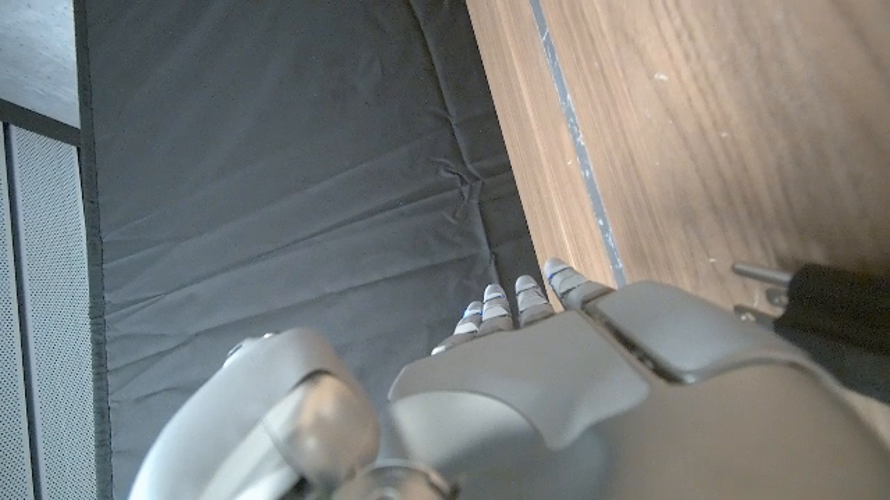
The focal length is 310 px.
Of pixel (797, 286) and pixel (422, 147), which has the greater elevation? Pixel (422, 147).
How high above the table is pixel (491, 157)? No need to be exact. 0.03 meters.
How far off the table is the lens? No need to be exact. 0.11 meters.
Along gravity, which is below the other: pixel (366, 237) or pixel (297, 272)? Pixel (366, 237).
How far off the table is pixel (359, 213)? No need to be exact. 0.27 meters.
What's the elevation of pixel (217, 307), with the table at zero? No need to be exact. 0.57 meters.
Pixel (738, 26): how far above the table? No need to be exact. 0.00 meters.
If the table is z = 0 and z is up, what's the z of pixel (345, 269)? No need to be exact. 0.31 meters.
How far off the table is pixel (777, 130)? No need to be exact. 0.00 meters.
